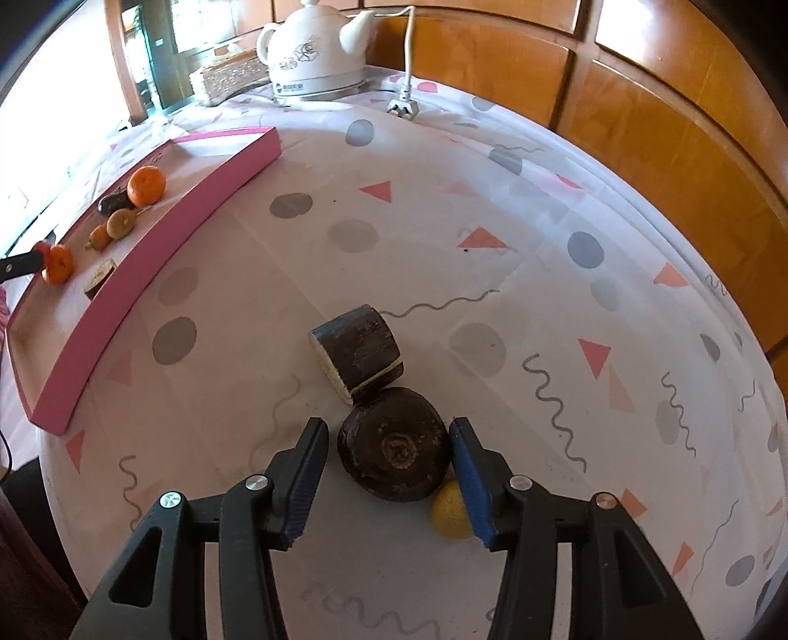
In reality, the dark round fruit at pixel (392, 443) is 4 centimetres wide.
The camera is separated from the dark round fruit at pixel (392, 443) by 11 centimetres.
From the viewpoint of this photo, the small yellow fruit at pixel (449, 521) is 10 centimetres away.
